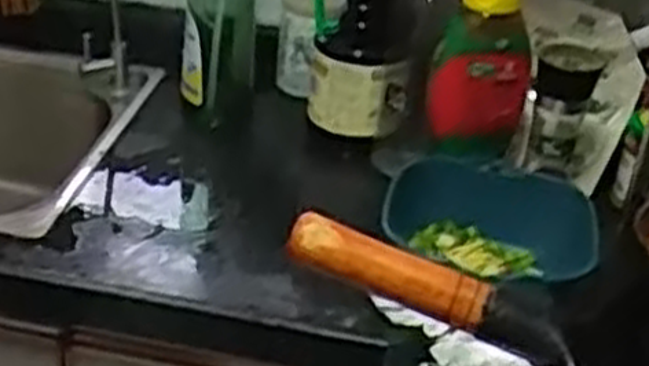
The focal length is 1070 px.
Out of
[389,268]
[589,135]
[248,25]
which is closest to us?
[389,268]

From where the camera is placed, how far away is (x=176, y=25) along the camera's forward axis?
1296mm

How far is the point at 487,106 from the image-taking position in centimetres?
104.0

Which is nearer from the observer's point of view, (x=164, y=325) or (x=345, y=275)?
(x=345, y=275)

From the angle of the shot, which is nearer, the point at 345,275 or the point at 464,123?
the point at 345,275

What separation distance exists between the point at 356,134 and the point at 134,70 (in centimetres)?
31.0

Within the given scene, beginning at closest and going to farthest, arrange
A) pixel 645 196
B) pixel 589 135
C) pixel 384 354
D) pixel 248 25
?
pixel 384 354
pixel 645 196
pixel 589 135
pixel 248 25

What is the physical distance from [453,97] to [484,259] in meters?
0.157

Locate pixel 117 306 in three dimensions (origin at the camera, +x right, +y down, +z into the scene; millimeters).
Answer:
(-184, 110, 945)

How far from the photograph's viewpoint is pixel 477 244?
3.314ft

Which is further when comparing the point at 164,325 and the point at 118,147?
the point at 118,147

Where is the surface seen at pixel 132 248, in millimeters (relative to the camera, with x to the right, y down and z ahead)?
(-183, 62, 1010)

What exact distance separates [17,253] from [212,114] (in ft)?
1.070

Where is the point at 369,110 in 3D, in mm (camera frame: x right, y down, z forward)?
(46, -76, 1130)

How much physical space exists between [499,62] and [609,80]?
0.512 ft

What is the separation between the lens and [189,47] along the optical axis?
1.154 meters

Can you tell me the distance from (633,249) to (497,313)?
40.5 centimetres

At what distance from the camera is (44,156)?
1.370 m

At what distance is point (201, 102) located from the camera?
1.203m

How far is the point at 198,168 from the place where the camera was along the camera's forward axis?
4.075 feet

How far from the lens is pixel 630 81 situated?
109.9 centimetres

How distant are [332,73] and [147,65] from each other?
28.5 centimetres

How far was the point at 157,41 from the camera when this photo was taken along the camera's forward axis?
1292mm
